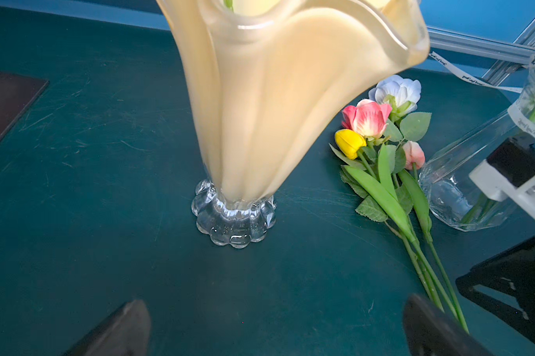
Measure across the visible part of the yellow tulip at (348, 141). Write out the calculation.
Real size: about 3.6 cm
Opposite edges: (336, 132), (358, 149)
Apparent size = sqrt((358 - 336)^2 + (149 - 132)^2) = 28 px
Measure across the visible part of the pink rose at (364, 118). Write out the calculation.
Real size: about 4.8 cm
Opposite edges: (361, 135), (369, 99)
Apparent size = sqrt((369 - 361)^2 + (135 - 99)^2) = 37 px
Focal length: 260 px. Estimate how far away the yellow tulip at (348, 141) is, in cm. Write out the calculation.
Distance from the camera = focal length * real size / apparent size = 260 * 3.6 / 28 = 33.4 cm
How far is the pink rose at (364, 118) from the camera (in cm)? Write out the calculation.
Distance from the camera = focal length * real size / apparent size = 260 * 4.8 / 37 = 33.7 cm
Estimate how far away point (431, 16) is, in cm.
56.4
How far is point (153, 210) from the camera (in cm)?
25.7
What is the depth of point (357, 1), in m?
0.089
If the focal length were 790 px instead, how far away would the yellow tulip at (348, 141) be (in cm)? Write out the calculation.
Distance from the camera = focal length * real size / apparent size = 790 * 3.6 / 28 = 101.6 cm
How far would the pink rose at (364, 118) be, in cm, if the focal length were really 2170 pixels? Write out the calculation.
Distance from the camera = focal length * real size / apparent size = 2170 * 4.8 / 37 = 281.5 cm
